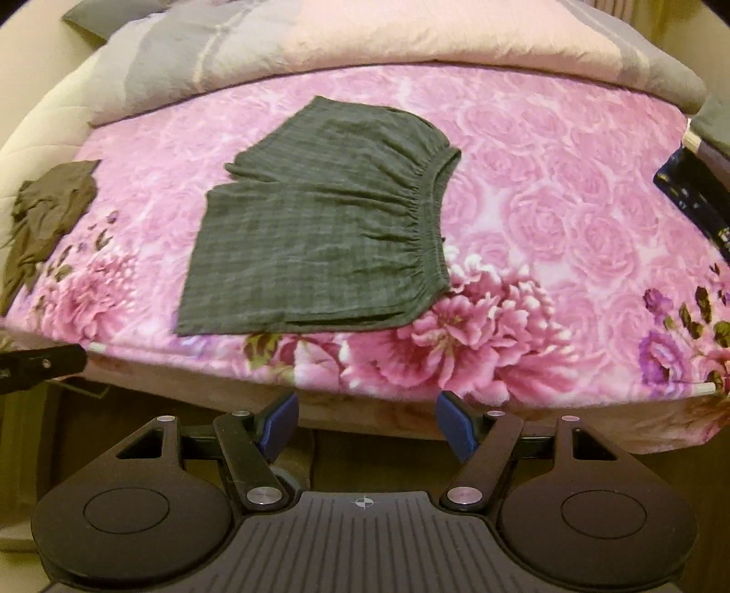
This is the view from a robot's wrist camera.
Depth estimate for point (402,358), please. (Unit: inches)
about 14.5 inches
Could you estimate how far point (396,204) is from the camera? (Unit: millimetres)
about 446 millimetres
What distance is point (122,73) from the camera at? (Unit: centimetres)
about 69.9 centimetres
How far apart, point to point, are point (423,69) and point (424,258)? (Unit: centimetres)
about 55.6 centimetres
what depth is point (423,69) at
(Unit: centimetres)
about 63.3 centimetres
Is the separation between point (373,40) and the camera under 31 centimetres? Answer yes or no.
no
